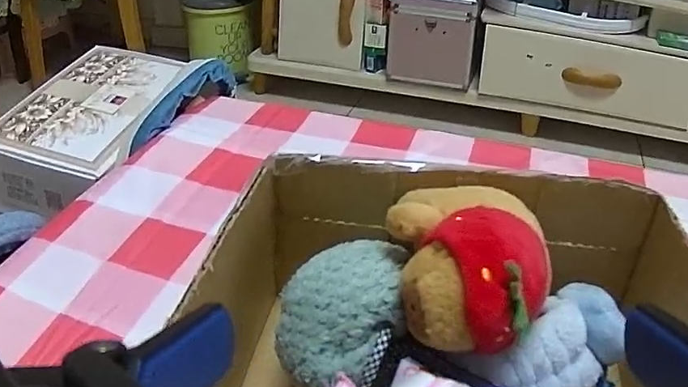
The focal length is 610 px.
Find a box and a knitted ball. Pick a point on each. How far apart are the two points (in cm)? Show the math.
Box: at (51, 146), depth ≈ 44.3 cm
Knitted ball: at (343, 310), depth ≈ 22.4 cm
Difference across the image ≈ 30.0 cm
Depth difference = 44.3 - 22.4 = 21.9 cm
Distance = sqrt(difference across the image^2 + depth difference^2) = sqrt(30.0^2 + 21.9^2) = 37.1 cm
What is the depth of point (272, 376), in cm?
27.0
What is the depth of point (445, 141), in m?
0.507
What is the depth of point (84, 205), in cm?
37.4
